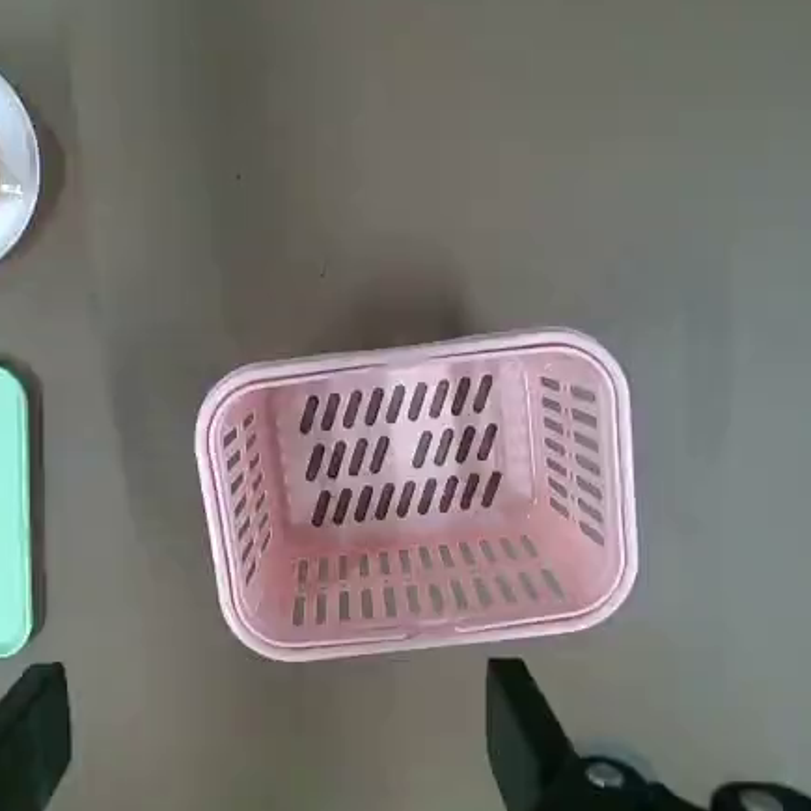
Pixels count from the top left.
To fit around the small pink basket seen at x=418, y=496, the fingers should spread 27.3cm.
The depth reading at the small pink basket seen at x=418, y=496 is 61.9cm.
